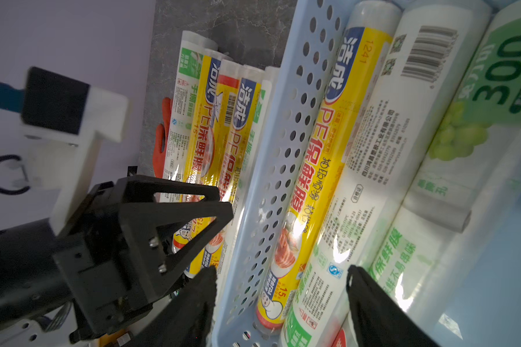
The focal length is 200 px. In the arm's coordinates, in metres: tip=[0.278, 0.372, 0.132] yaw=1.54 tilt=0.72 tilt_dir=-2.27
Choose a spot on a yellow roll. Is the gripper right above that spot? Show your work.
Yellow roll: pixel (304, 192)
Where the gripper would land: (339, 235)
Gap right in the image ≈ -0.035 m
Gap up in the image ≈ 0.029 m
Image right, in the arm's axes = (cos(yaw), sin(yaw)) = (cos(1.54), sin(1.54)) = (0.031, 1.000)
Image up, in the arm's axes = (-sin(yaw), cos(yaw)) = (-1.000, 0.031)
Move = gap right × image right + gap up × image up = -0.035 × (0.031, 1.000) + 0.029 × (-1.000, 0.031) = (-0.030, -0.034) m
Goal = tip + move = (0.278, 0.372) + (-0.030, -0.034) = (0.248, 0.338) m
Distance to move = √((-0.030)² + (-0.034)²) = 0.045 m
Lined up (within 0.02 m)? 0.045 ≥ 0.02, so no
